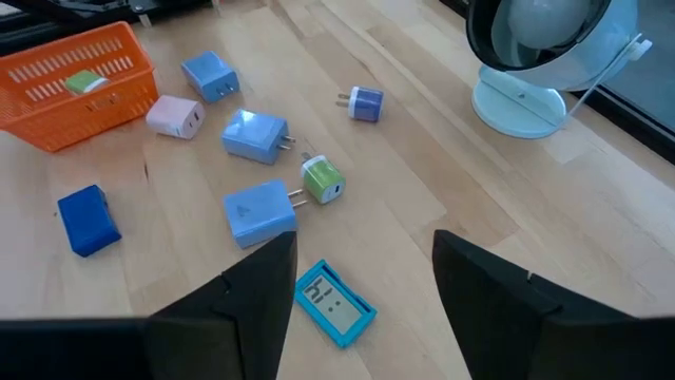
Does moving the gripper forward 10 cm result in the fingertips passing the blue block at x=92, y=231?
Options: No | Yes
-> No
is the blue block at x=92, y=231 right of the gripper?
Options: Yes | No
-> No
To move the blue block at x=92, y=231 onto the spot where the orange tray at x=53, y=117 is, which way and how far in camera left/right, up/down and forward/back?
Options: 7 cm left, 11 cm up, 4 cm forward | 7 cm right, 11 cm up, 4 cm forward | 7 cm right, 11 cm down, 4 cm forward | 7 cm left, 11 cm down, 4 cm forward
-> 7 cm left, 11 cm up, 4 cm forward
